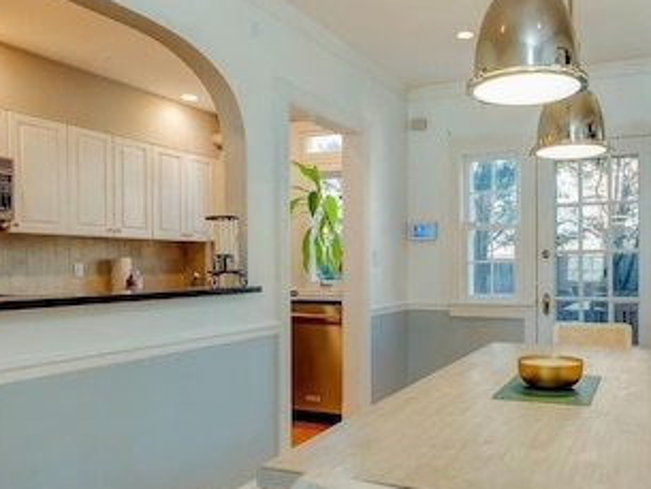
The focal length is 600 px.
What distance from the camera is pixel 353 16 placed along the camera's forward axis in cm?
343

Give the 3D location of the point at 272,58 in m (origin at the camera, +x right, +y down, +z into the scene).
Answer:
(-0.25, -0.95, 3.24)

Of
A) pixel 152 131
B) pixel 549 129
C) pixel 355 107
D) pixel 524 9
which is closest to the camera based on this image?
pixel 524 9

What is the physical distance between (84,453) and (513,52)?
195 cm

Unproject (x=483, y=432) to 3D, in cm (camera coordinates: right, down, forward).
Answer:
(40, 47, 145)

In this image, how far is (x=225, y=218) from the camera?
2.94 m

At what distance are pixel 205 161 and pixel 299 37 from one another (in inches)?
95.8

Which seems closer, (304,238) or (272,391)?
(272,391)

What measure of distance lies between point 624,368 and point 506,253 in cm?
223

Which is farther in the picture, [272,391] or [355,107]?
[355,107]

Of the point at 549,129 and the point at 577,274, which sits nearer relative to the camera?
the point at 549,129

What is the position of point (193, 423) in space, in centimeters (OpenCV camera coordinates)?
(-55, 79, 270)

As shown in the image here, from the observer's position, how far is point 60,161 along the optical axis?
4.47 m

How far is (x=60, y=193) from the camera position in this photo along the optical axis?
444 cm

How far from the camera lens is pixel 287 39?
3.36m

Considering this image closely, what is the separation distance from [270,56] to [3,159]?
1.93 meters

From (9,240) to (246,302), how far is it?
221 cm

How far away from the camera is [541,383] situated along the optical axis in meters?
1.86

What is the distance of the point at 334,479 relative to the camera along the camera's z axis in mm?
829

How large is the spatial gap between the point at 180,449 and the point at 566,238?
2906 millimetres

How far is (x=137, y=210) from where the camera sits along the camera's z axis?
4929 millimetres

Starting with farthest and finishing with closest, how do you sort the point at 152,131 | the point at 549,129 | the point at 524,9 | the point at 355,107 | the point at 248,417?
the point at 152,131
the point at 355,107
the point at 248,417
the point at 549,129
the point at 524,9

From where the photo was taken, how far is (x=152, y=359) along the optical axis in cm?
253
